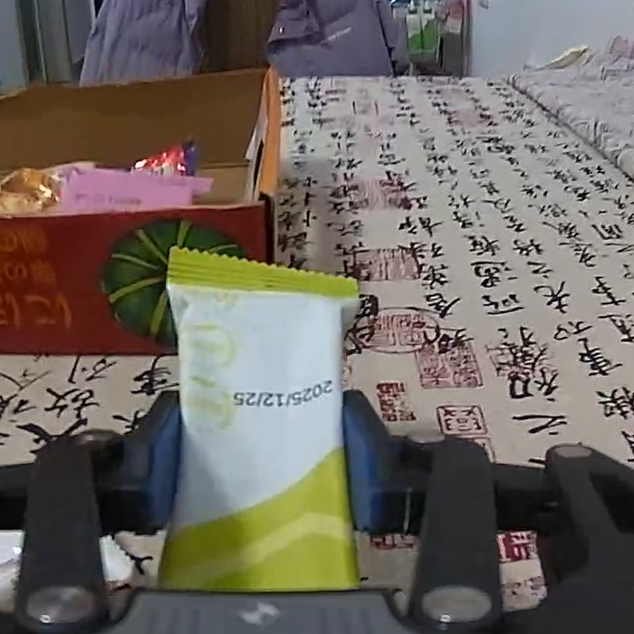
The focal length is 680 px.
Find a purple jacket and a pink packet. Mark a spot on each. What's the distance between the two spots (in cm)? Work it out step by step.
Purple jacket: pixel (331, 29), depth ≈ 120.4 cm
Pink packet: pixel (95, 188), depth ≈ 31.2 cm
Gap in the image plane ≈ 43.3 cm
Depth gap = 120.4 - 31.2 = 89.2 cm
Straight-line distance = √(gap in the image plane² + depth gap²) = √(43.3² + 89.2²) = 99.2 cm
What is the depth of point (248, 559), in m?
0.105
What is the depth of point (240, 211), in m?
0.254
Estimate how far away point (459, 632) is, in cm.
5.3
